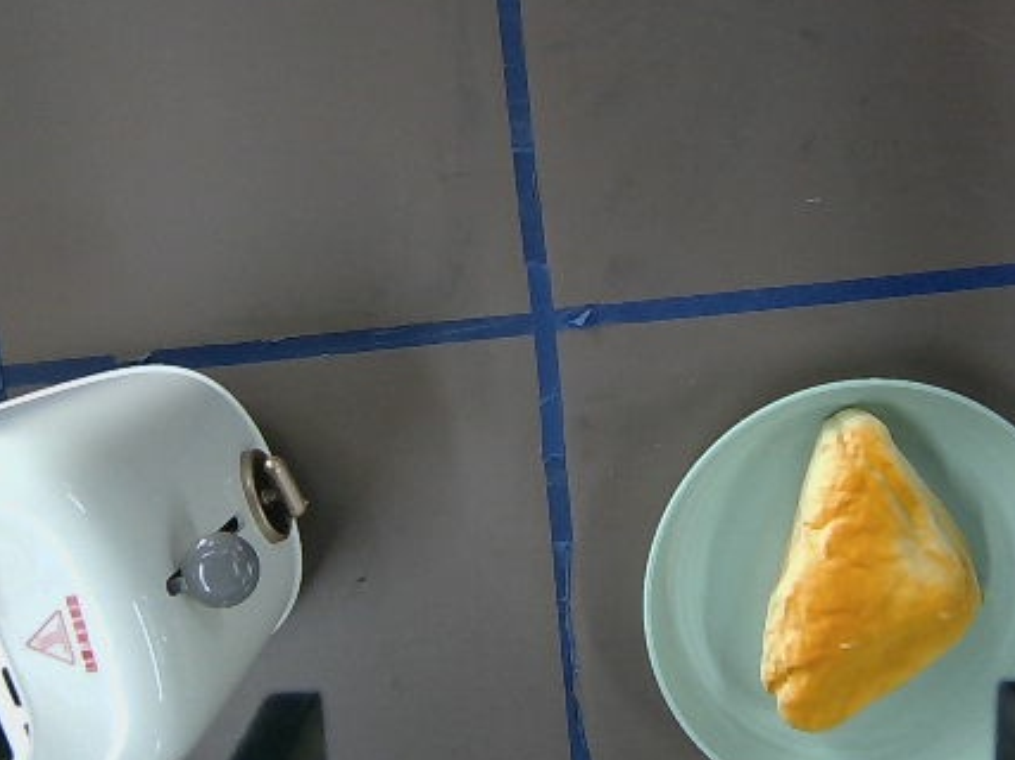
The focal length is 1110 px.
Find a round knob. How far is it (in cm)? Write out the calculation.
Position in the image: (219, 571)
Opposite edges: (188, 553), (254, 586)
Apparent size = sqrt((254 - 188)**2 + (586 - 553)**2) = 74 px
Real size ~ 2.4 cm
Distance from the camera = focal length * real size / apparent size = 1110 * 2.4 / 74 = 36.0 cm
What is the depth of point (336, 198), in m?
0.49
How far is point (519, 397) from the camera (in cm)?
49.9
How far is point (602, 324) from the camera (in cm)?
49.7
